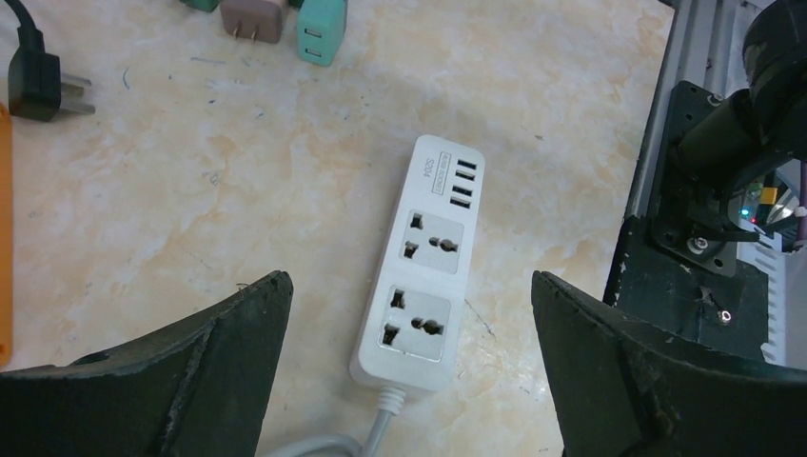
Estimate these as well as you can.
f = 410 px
Question: A stop to keep the orange power strip at [7, 170] from being dragged toward the gripper should go on which side of the orange power strip at [7, 170], right or left, in the camera's view?
A. left B. right
Answer: B.

Question: In the camera image, which one lacks the other on its left side: the white power strip at [404, 356] or the orange power strip at [7, 170]?
A. the white power strip B. the orange power strip
Answer: B.

Question: Looking at a see-through print of this image from behind, is the plug at [46, 90] to the left or right of the white power strip at [404, 356]?
A. left B. right
Answer: B.

